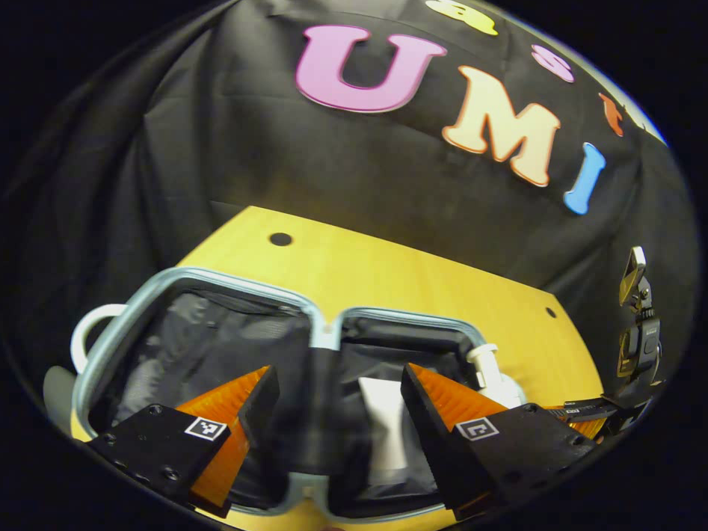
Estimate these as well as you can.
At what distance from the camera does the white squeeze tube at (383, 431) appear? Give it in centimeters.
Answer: 20.2 centimeters
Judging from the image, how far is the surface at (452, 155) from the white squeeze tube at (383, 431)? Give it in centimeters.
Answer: 62.5 centimeters
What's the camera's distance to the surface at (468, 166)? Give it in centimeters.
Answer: 50.5 centimeters
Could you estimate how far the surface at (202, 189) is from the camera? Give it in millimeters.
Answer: 570 millimeters
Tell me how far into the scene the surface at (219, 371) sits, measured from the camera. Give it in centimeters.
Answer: 19.9 centimeters
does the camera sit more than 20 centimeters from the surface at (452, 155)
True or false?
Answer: true
